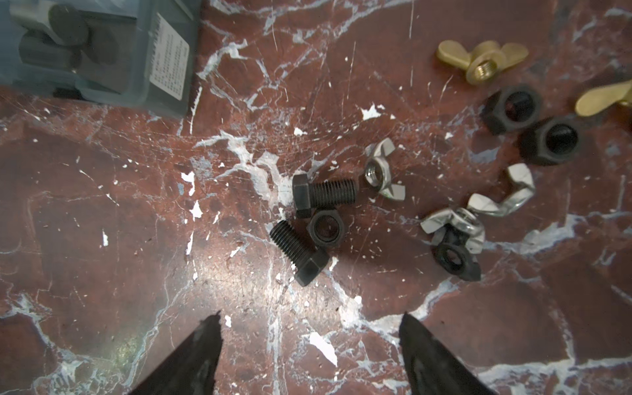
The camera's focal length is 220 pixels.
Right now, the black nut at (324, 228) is 71 mm from the gripper tips.
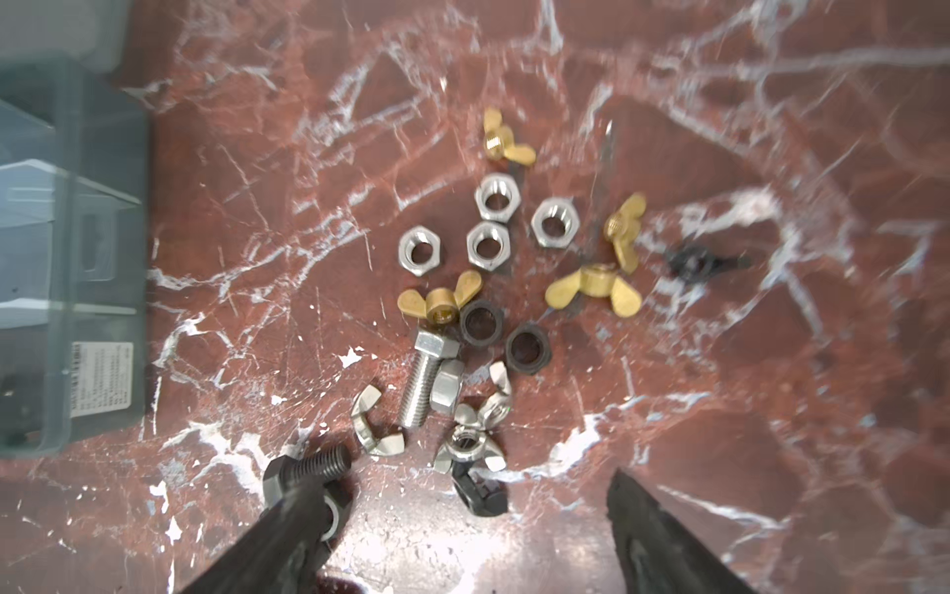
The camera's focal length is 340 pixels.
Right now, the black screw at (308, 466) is 121 mm from the gripper tips.
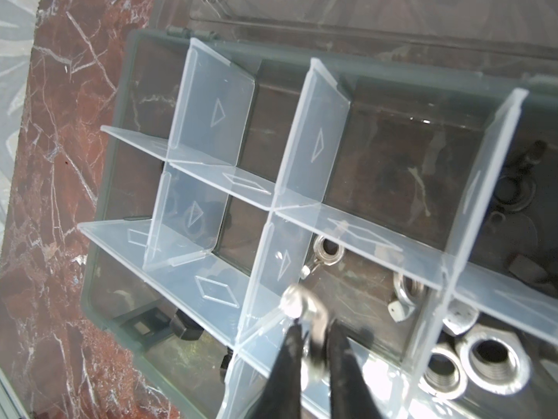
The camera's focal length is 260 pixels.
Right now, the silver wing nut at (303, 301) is 12 mm from the gripper tips.
